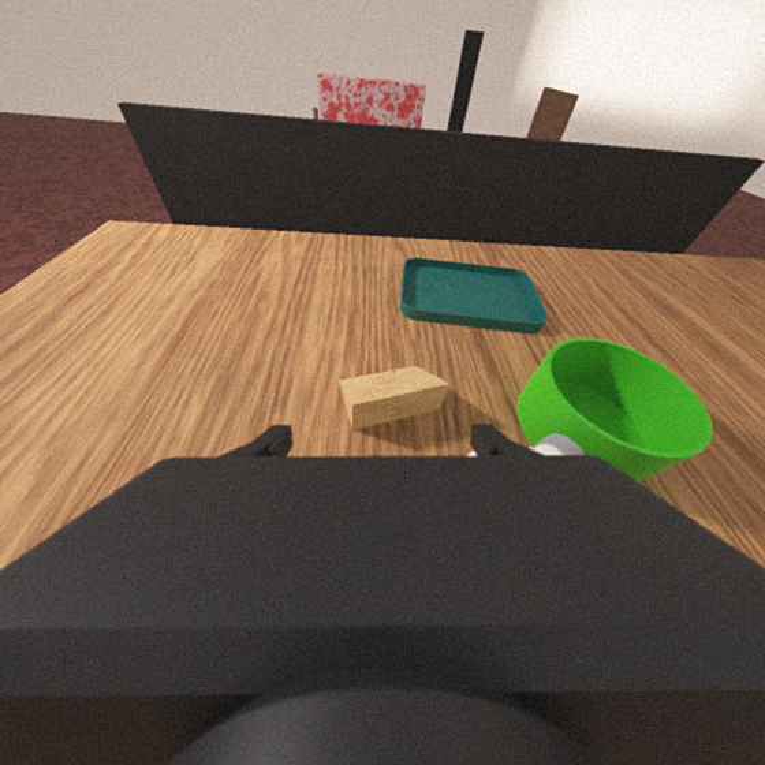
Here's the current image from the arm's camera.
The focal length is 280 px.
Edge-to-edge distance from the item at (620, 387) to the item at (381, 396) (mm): 71
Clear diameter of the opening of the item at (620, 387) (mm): 106
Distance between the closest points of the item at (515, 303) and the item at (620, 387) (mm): 70
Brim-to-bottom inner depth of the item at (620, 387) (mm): 52
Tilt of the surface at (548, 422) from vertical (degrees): 1
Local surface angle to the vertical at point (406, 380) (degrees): 57
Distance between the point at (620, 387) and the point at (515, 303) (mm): 159
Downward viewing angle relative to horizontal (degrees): 50
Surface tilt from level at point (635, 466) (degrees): 90
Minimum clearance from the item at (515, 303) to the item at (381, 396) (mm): 74
